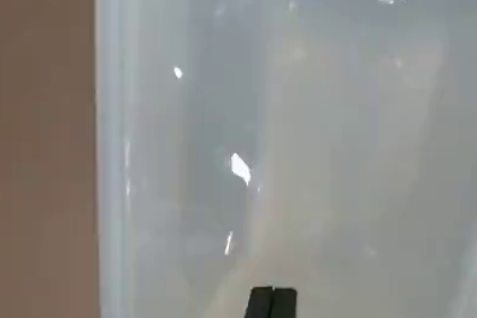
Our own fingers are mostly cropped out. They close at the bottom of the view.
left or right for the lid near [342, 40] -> Right for the lid near [342, 40].
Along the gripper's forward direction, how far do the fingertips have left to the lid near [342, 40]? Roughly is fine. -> Close to 11 cm.
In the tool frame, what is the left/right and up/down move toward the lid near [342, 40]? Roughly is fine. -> It's 3 cm right and 10 cm up.
